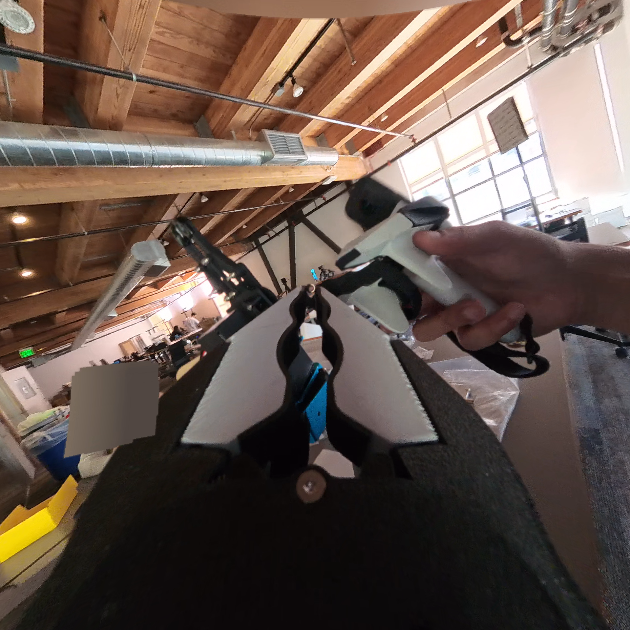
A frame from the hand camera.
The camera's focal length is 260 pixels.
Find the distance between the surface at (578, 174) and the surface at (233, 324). About 6.5m apart.
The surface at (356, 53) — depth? 3.0m, roughly.
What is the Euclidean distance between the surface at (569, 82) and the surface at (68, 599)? About 6.6m.
